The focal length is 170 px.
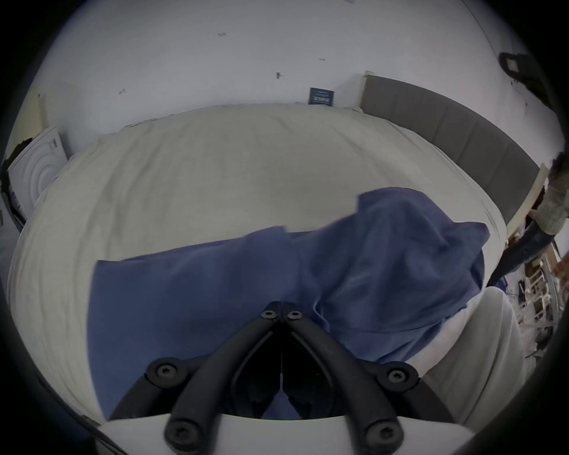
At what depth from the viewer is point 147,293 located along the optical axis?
115 millimetres

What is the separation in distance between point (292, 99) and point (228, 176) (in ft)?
3.263

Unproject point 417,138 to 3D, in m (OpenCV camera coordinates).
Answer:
(0.591, -0.404, 0.531)

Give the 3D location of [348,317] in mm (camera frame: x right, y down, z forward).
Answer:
(53, 75, 122)

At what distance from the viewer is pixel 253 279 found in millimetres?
134

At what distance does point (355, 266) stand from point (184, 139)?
0.429m

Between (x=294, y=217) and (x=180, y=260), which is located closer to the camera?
(x=180, y=260)

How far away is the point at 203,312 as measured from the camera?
0.379 feet

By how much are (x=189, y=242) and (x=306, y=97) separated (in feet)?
3.802

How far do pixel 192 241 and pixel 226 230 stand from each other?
0.131 ft

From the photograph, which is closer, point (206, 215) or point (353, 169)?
point (206, 215)

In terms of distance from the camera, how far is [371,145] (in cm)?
39.2

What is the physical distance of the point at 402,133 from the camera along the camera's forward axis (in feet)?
1.832

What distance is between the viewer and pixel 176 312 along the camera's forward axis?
0.111 meters

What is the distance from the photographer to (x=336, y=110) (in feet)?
2.501

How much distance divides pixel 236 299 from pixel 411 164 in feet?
1.698

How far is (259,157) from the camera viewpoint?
0.909ft

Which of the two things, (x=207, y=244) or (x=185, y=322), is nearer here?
(x=185, y=322)

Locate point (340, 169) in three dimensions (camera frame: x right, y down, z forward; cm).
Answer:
(10.0, -10.7, 28.2)

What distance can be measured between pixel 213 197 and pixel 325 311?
0.606ft

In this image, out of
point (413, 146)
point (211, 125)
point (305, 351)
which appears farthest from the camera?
point (413, 146)

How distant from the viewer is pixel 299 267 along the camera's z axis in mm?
144

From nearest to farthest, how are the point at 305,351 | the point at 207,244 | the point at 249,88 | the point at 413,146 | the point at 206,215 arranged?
1. the point at 305,351
2. the point at 207,244
3. the point at 206,215
4. the point at 413,146
5. the point at 249,88
